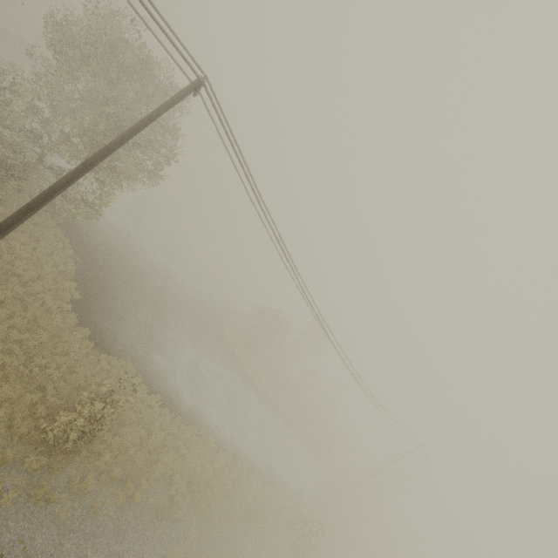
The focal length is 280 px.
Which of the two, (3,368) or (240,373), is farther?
(240,373)

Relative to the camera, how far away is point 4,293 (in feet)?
40.1

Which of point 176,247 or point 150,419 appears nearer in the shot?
point 150,419

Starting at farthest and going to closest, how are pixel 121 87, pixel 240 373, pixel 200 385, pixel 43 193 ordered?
pixel 240 373 > pixel 200 385 > pixel 121 87 > pixel 43 193

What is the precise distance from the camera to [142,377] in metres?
17.1

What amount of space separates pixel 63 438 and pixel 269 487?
56.8 feet

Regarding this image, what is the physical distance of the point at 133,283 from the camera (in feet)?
71.9

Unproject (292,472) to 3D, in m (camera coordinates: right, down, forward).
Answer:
(1.36, 19.48, 28.02)

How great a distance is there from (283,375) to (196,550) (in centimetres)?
2428

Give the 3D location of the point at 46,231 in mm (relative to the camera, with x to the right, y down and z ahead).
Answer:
(-13637, -2789, 16375)

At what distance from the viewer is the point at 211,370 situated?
82.6 feet

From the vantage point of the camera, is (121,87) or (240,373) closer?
(121,87)

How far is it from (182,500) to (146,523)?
230cm

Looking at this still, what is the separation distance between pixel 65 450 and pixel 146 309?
11628 millimetres

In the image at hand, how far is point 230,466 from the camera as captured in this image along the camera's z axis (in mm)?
19672

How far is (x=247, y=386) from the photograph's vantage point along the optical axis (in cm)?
2983

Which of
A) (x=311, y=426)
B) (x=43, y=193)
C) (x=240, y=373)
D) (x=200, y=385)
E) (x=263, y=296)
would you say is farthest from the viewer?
(x=263, y=296)
